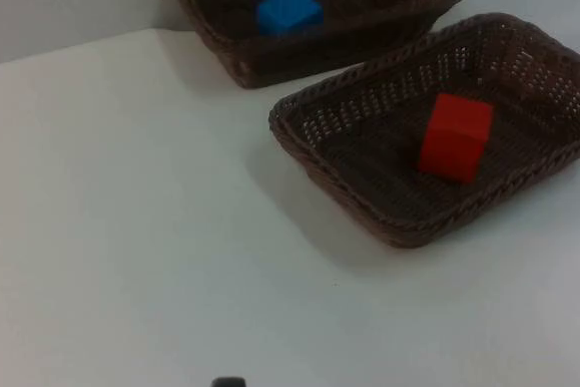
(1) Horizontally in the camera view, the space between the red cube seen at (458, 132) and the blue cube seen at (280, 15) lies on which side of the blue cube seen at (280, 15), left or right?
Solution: Right
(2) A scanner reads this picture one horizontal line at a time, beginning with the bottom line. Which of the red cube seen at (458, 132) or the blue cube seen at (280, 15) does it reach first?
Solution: The red cube
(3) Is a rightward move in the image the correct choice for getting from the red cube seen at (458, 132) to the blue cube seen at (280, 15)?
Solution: No
